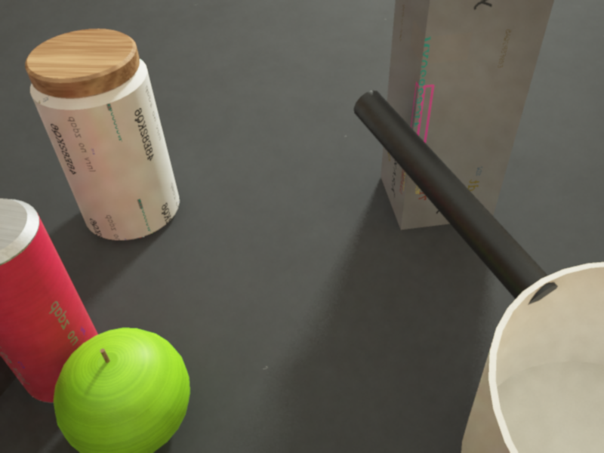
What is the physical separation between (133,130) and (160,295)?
122 mm

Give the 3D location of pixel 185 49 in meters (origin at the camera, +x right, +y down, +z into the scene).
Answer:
(-0.145, -0.220, 0.698)

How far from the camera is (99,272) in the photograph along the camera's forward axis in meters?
0.44

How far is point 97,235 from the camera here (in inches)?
18.08

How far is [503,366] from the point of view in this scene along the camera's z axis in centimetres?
33.7

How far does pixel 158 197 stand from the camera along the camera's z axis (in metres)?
0.45

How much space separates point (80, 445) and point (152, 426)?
39 mm

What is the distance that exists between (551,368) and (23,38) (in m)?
0.73

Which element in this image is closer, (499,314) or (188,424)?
(188,424)

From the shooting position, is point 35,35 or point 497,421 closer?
point 497,421

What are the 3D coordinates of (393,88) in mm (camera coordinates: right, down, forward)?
(70, -105, 429)

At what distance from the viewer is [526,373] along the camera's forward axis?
0.36 metres

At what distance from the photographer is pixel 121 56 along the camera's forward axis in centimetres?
37.7

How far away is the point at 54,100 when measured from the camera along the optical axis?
37.0 cm

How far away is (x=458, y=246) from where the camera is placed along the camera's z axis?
44.5 cm

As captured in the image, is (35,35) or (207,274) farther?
(35,35)

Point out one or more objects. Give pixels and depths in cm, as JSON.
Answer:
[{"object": "jar", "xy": [105, 130], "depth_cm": 38.4}]

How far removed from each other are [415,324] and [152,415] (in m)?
0.19
